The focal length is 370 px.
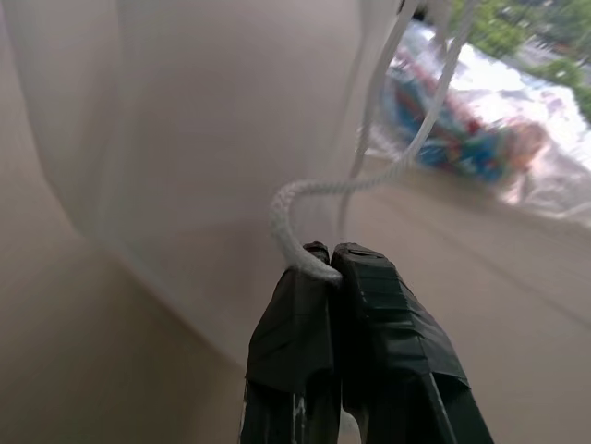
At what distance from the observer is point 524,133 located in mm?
346

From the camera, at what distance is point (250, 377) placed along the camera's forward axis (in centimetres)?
5.9

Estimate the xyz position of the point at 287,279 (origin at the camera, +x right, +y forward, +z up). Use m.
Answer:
(0.000, 0.072, -0.012)

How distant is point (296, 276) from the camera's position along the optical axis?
7.1cm

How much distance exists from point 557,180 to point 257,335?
1.253 feet

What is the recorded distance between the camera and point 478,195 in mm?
320

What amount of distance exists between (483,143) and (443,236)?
12.3cm

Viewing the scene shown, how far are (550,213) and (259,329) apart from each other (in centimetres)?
37.2

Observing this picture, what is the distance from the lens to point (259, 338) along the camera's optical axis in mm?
64

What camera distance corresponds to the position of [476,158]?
33.2cm

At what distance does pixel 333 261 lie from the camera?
0.081 meters

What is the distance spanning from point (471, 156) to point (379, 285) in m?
0.310

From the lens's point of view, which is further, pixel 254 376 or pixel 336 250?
pixel 336 250

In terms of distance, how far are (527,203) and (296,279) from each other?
13.70 inches

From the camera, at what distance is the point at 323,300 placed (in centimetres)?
6.6

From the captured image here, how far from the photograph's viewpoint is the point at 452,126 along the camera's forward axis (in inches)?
13.01

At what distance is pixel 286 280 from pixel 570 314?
27.4 centimetres

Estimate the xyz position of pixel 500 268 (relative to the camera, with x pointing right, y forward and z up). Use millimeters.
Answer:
(153, 264, -35)

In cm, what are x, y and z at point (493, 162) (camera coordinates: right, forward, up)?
(18.8, 33.5, 5.4)
